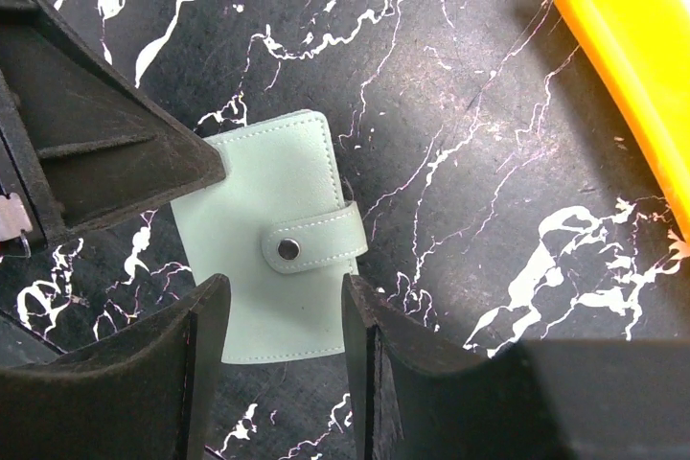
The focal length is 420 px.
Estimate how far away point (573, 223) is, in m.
0.169
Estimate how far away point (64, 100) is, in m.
0.122
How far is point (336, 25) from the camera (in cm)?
16.7
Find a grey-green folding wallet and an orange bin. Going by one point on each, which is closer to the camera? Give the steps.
Grey-green folding wallet: at (271, 227), depth ≈ 18.2 cm
Orange bin: at (643, 38), depth ≈ 11.8 cm
Comparison: 11.8 < 18.2
Answer: orange bin
